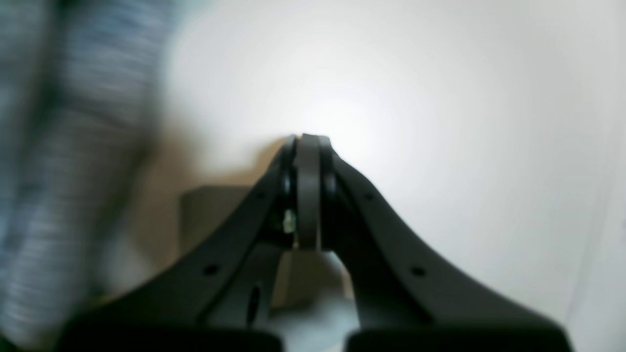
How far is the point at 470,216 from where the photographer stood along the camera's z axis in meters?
0.14

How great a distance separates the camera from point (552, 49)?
128 mm

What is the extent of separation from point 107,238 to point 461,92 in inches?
6.53

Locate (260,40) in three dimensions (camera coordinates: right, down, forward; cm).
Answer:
(-2.1, -5.4, 10.5)

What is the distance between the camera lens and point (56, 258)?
3.96 inches

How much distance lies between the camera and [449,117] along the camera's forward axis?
126 mm

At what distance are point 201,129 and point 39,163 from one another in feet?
0.19

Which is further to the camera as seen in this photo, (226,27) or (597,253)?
(597,253)

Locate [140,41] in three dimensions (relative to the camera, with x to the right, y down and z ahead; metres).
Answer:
(-0.064, -0.050, 0.098)

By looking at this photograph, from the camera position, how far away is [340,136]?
0.390ft

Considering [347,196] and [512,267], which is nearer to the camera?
[347,196]

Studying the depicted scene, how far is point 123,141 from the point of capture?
10.2 cm

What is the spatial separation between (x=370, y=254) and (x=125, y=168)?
0.319 feet

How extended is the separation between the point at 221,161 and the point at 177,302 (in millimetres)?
70

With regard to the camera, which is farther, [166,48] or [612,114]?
[612,114]

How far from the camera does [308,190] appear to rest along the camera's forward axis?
0.09m

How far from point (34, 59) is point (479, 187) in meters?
0.19

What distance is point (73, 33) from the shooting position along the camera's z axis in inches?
3.68

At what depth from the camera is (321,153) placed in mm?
97

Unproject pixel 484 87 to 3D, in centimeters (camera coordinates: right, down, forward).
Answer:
(8.1, -4.2, 12.6)
